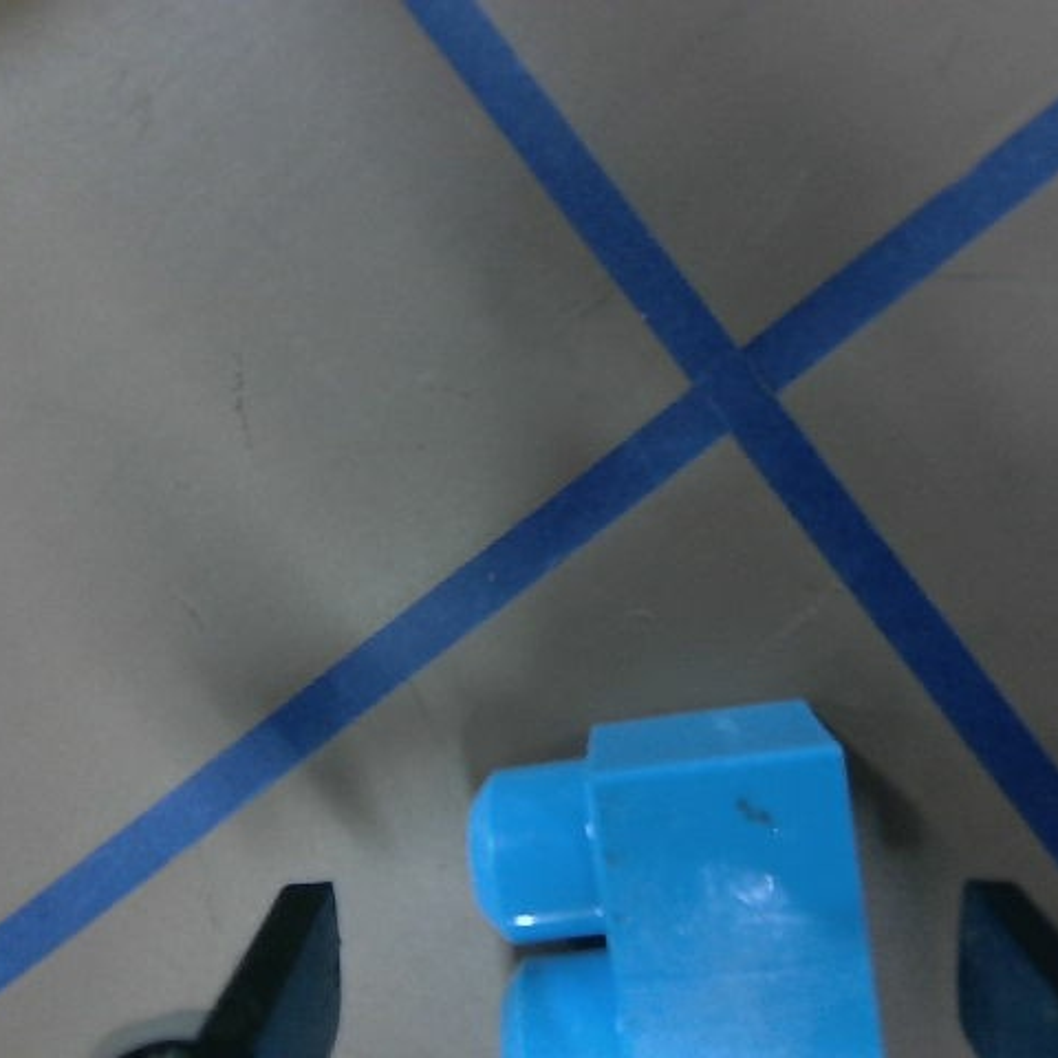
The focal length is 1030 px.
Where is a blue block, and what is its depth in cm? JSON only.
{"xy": [695, 847], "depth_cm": 13.9}
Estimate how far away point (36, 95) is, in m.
0.17
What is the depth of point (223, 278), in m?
0.17
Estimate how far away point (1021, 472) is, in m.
0.17
